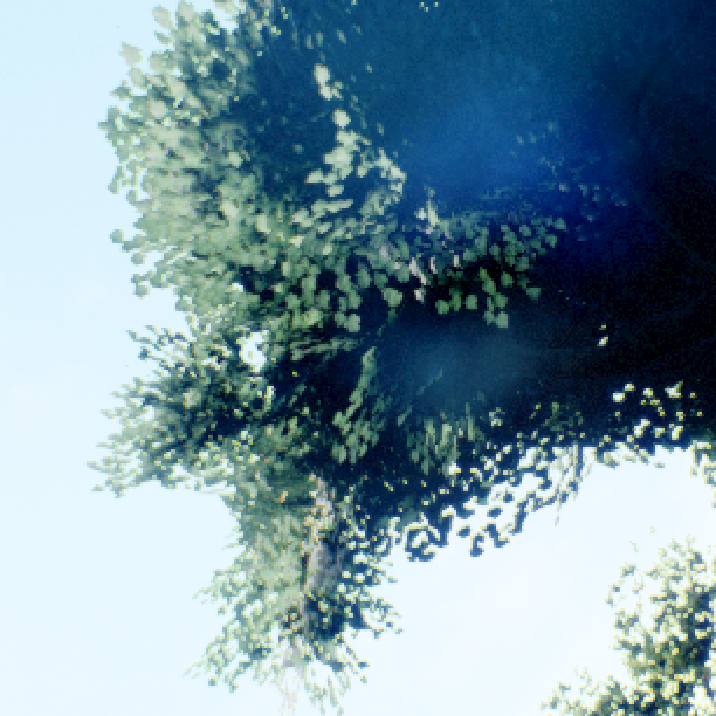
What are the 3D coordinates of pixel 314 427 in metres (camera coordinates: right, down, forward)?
(-1.34, 2.21, 26.82)

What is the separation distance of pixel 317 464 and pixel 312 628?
5391 mm

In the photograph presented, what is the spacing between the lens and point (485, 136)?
53.1 ft

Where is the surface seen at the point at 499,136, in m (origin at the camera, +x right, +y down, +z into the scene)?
(3.16, -4.97, 15.95)

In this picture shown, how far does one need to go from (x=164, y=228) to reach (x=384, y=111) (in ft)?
26.0

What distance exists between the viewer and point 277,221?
60.2ft

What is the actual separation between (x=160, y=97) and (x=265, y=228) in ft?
13.3

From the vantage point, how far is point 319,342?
2202 centimetres

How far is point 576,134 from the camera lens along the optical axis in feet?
68.3

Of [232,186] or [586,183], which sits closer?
[586,183]

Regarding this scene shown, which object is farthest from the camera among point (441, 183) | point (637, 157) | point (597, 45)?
point (637, 157)

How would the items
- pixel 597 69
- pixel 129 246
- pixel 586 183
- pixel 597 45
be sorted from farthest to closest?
pixel 129 246 > pixel 597 69 > pixel 597 45 > pixel 586 183

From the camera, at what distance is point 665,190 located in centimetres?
1873

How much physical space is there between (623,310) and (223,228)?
588 inches

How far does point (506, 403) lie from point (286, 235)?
12430 millimetres

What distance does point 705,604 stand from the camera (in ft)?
185

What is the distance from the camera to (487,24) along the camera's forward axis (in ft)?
67.7

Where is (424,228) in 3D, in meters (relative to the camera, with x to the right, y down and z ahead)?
(1.63, -3.18, 17.59)

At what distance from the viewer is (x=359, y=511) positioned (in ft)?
93.9

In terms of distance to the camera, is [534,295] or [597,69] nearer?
[534,295]

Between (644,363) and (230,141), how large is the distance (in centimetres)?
1368

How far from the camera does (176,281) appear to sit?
27.0 meters

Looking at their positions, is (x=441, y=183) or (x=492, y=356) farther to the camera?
(x=492, y=356)
